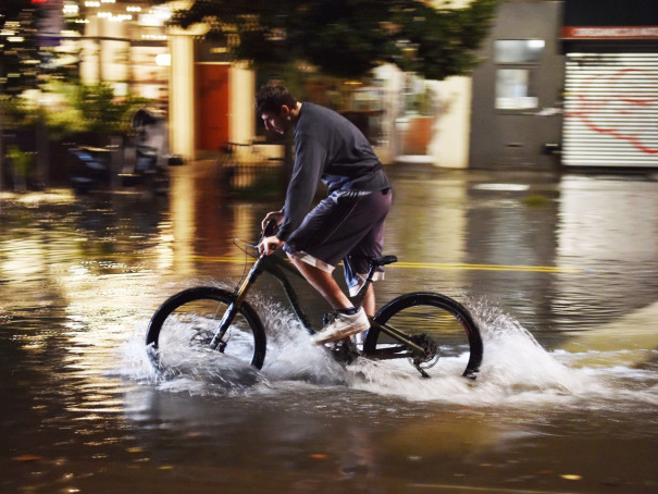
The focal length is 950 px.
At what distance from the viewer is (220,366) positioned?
18.4 feet

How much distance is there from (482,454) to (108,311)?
396 centimetres

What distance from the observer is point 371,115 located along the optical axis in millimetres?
18993

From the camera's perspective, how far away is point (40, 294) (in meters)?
8.16

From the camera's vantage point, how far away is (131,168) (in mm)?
16174

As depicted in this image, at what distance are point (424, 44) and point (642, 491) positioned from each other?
10.8 metres

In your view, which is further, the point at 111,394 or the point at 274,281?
the point at 274,281

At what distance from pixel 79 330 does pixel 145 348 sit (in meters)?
1.46

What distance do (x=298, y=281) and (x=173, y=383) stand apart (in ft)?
6.94

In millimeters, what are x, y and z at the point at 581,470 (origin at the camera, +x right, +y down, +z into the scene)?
(1150, 1019, 4309)

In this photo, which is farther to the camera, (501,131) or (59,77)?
(501,131)

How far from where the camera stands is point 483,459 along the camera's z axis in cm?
443

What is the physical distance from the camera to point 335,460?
4434mm

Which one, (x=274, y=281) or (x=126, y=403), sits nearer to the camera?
(x=126, y=403)

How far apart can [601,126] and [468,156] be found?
3016 mm

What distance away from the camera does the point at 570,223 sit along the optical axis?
41.5 feet

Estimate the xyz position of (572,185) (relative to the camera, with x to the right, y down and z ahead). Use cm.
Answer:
(457, -115, 1772)

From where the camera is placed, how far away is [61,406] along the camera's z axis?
5.23m

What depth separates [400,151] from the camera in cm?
2233

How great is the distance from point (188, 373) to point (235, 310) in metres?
0.48

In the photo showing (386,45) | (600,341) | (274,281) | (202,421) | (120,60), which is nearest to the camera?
(202,421)

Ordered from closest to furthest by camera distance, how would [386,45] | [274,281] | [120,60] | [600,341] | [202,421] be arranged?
[202,421] < [600,341] < [274,281] < [386,45] < [120,60]

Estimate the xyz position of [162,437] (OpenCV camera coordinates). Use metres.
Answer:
(-0.83, 0.95, 4.72)
